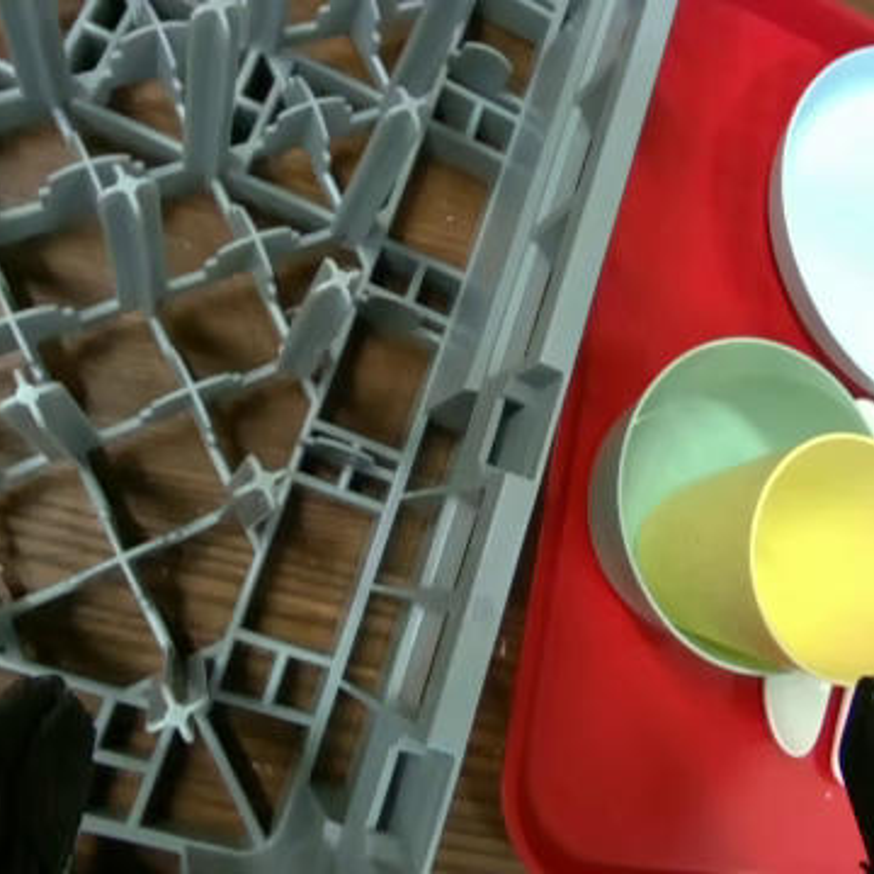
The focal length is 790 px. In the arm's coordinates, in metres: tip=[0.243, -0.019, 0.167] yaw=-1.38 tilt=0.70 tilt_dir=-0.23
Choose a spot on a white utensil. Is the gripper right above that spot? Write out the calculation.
White utensil: at (797, 695)
Spot straight below the gripper: (287, 628)
Error right in the picture ≈ 0.200 m
Error up in the picture ≈ -0.028 m
Picture right, in the arm's axes = (cos(yaw), sin(yaw)) = (cos(-1.38), sin(-1.38)) = (0.190, -0.982)
Picture up, in the arm's axes = (-sin(yaw), cos(yaw)) = (0.982, 0.190)
Move = error right · picture right + error up · picture up = 0.200 · (0.190, -0.982) + (-0.028) · (0.982, 0.190) = (0.011, -0.202) m
Goal = tip + move = (0.243, -0.019) + (0.011, -0.202) = (0.254, -0.221) m
Distance to move = √(0.011² + (-0.202)²) = 0.202 m
Lined up (within 0.02 m)? 0.202 ≥ 0.02, so no
